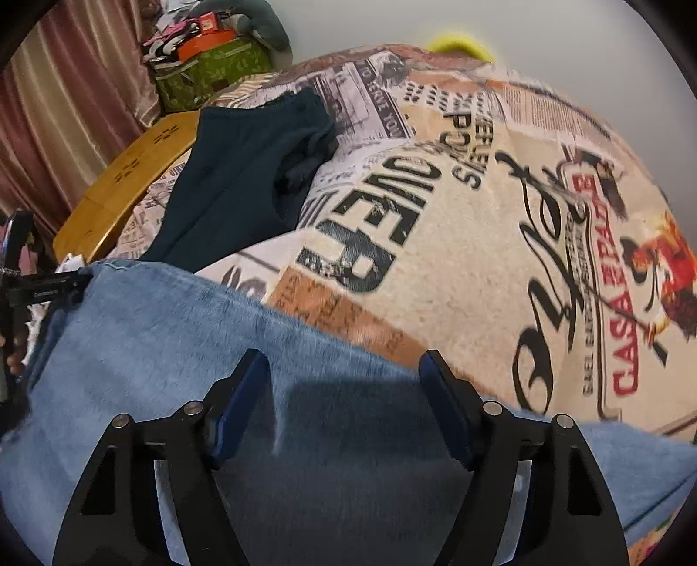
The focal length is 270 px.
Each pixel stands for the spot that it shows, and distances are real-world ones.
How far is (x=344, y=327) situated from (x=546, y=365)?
0.138m

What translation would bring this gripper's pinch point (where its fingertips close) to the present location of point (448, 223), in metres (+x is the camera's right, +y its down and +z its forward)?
(0.061, -0.074, 0.013)

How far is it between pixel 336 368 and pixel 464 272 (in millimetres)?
84

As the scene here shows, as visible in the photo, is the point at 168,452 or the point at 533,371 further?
the point at 533,371

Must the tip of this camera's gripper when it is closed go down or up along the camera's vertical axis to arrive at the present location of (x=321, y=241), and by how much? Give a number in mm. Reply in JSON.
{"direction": "up", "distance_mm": 60}

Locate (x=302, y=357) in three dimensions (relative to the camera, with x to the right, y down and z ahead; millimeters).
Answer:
(-15, 29, 110)

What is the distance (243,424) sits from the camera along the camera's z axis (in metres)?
0.079

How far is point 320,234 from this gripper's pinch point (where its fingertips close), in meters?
0.065

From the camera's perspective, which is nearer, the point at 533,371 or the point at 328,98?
the point at 533,371

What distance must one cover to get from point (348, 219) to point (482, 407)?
4.18 inches

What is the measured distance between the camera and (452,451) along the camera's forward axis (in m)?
0.069

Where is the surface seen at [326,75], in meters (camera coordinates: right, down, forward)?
(-0.022, -0.358, 0.348)

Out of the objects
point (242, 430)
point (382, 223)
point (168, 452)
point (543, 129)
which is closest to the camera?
point (168, 452)

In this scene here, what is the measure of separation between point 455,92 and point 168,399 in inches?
17.30

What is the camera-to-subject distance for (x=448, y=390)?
82 millimetres

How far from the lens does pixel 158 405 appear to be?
0.319 feet

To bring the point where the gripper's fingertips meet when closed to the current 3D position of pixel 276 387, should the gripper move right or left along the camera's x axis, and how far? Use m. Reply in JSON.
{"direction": "left", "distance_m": 0.027}

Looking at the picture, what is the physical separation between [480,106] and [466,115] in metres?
0.029

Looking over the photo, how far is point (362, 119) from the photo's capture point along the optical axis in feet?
1.071

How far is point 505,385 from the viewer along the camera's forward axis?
0.123 metres

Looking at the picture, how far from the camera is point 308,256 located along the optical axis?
130mm

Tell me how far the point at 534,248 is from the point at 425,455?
15.6 centimetres

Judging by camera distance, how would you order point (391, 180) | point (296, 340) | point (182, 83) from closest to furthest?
point (296, 340), point (391, 180), point (182, 83)

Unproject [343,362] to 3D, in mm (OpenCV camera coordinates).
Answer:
(2, 30, 109)

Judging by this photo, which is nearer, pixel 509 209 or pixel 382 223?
pixel 382 223

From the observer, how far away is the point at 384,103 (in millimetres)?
312

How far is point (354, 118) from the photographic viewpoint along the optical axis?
331 millimetres
